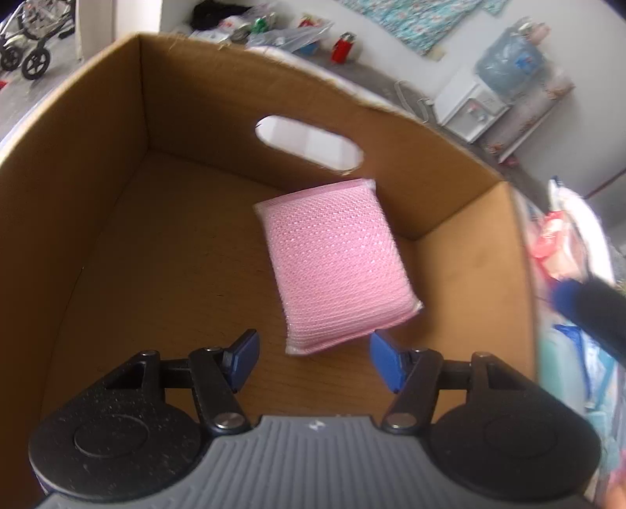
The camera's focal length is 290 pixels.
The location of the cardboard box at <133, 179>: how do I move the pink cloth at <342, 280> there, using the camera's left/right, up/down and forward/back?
Left by 171 mm; up by 82 mm; forward by 14 mm.
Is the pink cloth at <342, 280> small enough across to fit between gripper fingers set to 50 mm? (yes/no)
No.
